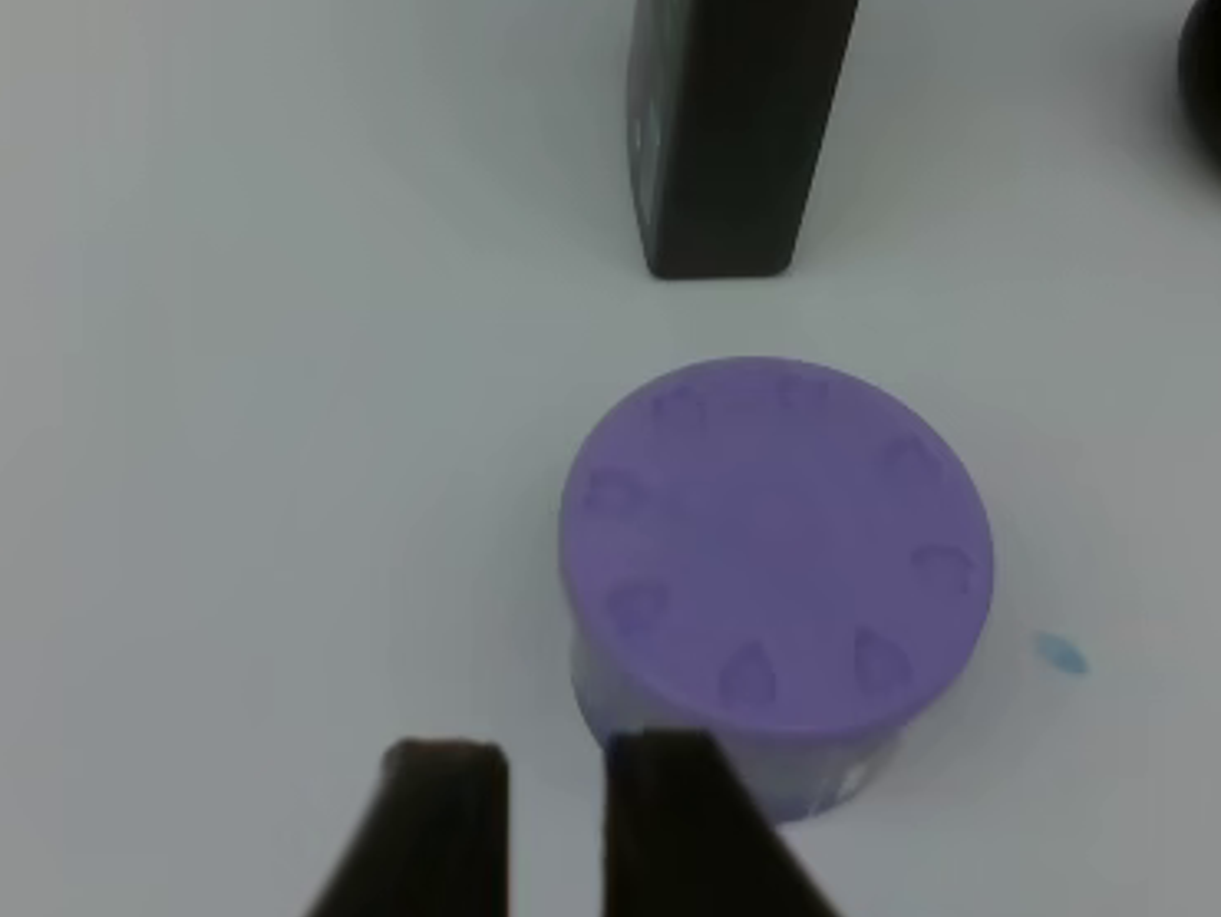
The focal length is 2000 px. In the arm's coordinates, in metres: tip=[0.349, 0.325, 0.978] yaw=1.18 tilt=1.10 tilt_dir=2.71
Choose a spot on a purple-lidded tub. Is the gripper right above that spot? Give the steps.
Purple-lidded tub: at (773, 536)
Spot straight below the gripper: below the picture
Error right in the picture ≈ 0.059 m
Error up in the picture ≈ 0.139 m
Picture right, in the arm's axes = (cos(yaw), sin(yaw)) = (cos(1.18), sin(1.18)) = (0.381, 0.925)
Picture up, in the arm's axes = (-sin(yaw), cos(yaw)) = (-0.925, 0.381)
Move = error right · picture right + error up · picture up = 0.059 · (0.381, 0.925) + 0.139 · (-0.925, 0.381) = (-0.106, 0.108) m
Target = tip + move = (0.349, 0.325) + (-0.106, 0.108) = (0.243, 0.433) m
Length of the move = √((-0.106)² + 0.108²) = 0.151 m
Lined up (within 0.02 m)? 0.151 ≥ 0.02, so no
